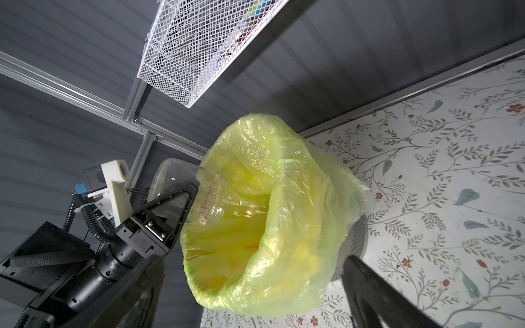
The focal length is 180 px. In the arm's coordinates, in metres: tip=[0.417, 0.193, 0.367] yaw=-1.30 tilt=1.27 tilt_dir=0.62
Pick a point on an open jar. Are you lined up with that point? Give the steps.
Open jar: at (171, 178)
Where the gripper would land if it went straight down: (427, 297)
Gap right in the picture ≈ -0.156 m
Gap up in the picture ≈ 0.116 m
Picture right, in the arm's axes = (cos(yaw), sin(yaw)) = (cos(-1.30), sin(-1.30)) = (0.267, -0.964)
Picture up, in the arm's axes = (-sin(yaw), cos(yaw)) = (0.964, 0.267)
Move = gap right * picture right + gap up * picture up = -0.156 * (0.267, -0.964) + 0.116 * (0.964, 0.267) = (0.070, 0.181) m
Target = tip + move = (0.417, 0.193) + (0.070, 0.181) = (0.487, 0.374) m
Length of the move = sqrt(0.070^2 + 0.181^2) = 0.194 m
Lined up (within 0.02 m)? 0.194 >= 0.02, so no
